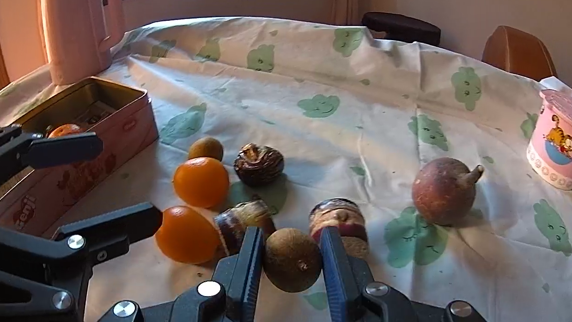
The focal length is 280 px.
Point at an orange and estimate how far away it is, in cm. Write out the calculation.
Position in the image: (202, 178)
Edges: (200, 157), (200, 207)
Apparent span = 207 - 157 = 50 px
Physical span: about 3.4 cm
Distance = focal length * physical span / apparent span = 280 * 3.4 / 50 = 19.0 cm
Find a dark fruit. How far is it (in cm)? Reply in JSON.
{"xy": [443, 189], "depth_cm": 16.4}
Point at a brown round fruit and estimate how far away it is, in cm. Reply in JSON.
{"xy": [292, 258], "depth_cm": 10.6}
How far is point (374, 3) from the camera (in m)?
2.164
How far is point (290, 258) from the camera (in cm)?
10.6
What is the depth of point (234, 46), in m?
0.397
